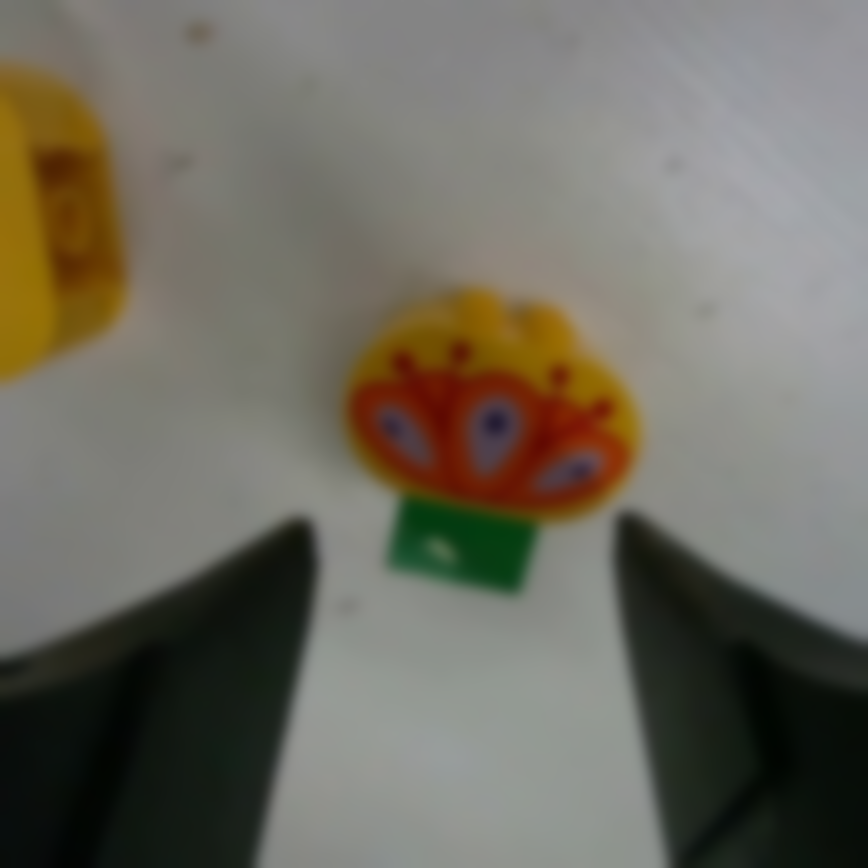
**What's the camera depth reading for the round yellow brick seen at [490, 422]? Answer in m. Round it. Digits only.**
0.15

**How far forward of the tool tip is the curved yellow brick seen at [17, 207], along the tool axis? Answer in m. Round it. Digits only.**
0.04

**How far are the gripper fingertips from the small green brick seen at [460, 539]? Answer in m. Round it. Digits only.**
0.01

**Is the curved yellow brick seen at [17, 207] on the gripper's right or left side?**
left

